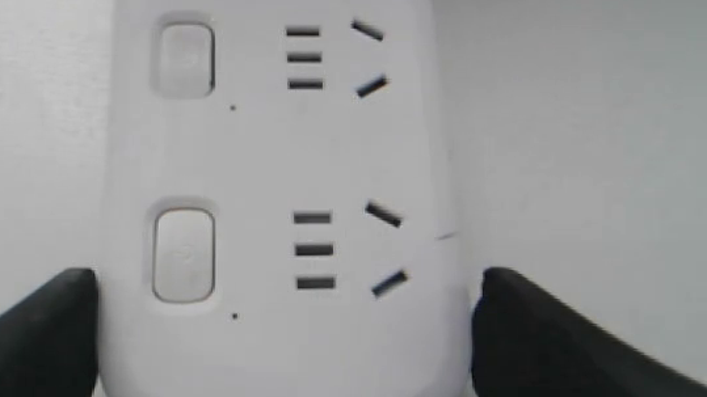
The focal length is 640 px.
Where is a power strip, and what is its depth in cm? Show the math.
Location: (282, 286)
Edges: (109, 160), (446, 160)
Size in the image = 446 - 109 = 337 px
Real size ≈ 7.1 cm
Distance from the camera = focal length * real size / size in the image = 640 * 7.1 / 337 = 13.5 cm
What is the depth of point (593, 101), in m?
0.176
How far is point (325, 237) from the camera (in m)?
0.128
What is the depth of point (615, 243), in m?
0.163
